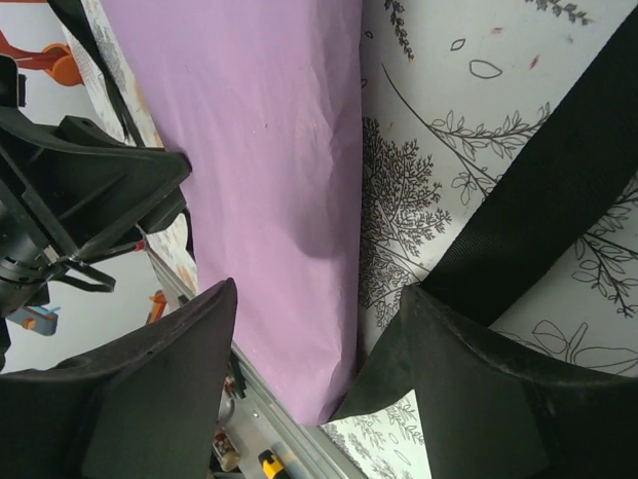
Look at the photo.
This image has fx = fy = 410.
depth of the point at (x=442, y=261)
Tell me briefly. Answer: The point at (x=442, y=261) sits about 12.8 centimeters away.
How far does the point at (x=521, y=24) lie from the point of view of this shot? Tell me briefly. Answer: Roughly 8.3 centimeters from the viewpoint.
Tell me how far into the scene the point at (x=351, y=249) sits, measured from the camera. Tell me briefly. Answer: Approximately 14.5 centimeters.
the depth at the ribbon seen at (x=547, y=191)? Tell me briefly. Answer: Looks like 9.2 centimeters.
